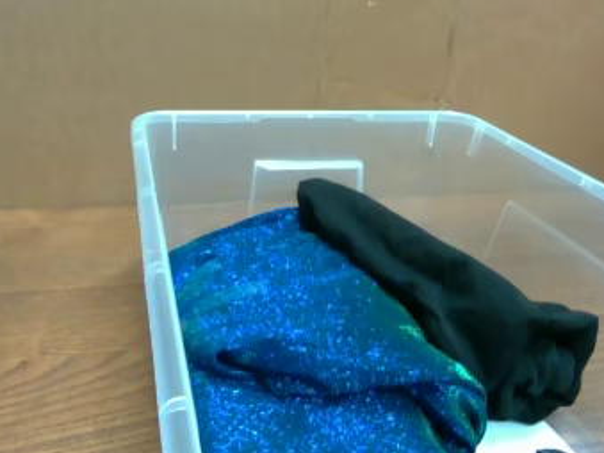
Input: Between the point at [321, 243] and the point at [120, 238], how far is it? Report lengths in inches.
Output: 8.9
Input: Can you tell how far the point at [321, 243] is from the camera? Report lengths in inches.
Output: 15.6
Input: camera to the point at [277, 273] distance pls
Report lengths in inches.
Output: 13.7
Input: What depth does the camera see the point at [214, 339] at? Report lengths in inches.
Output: 11.5
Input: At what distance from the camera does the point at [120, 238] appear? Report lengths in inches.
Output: 20.8
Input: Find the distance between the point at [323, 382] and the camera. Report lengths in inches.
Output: 11.1
